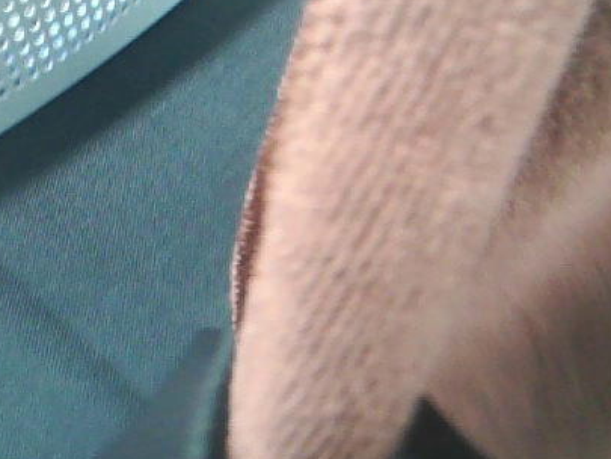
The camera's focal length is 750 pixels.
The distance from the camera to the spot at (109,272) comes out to forty centimetres.
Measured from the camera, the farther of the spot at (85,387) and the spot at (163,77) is the spot at (163,77).
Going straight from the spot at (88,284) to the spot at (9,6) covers fifteen centimetres.
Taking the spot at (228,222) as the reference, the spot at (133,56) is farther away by seven centimetres.
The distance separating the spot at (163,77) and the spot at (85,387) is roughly twenty centimetres.
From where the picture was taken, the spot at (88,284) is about thirty-nine centimetres away.
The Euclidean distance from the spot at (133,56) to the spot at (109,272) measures sixteen centimetres.
